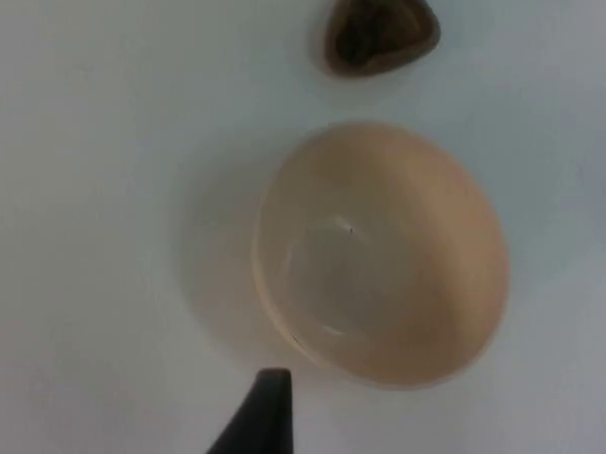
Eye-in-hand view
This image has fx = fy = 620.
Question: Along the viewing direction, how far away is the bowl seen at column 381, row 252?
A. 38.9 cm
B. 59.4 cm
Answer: A. 38.9 cm

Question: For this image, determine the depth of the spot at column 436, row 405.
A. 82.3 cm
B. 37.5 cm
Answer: B. 37.5 cm

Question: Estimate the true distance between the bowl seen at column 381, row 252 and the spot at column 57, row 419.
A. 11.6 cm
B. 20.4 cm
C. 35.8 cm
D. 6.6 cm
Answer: B. 20.4 cm

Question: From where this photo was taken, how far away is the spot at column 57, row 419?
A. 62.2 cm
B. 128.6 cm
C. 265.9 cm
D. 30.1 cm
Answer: D. 30.1 cm

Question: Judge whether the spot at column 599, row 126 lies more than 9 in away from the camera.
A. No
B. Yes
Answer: B. Yes

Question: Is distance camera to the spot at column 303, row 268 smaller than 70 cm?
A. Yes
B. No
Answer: A. Yes

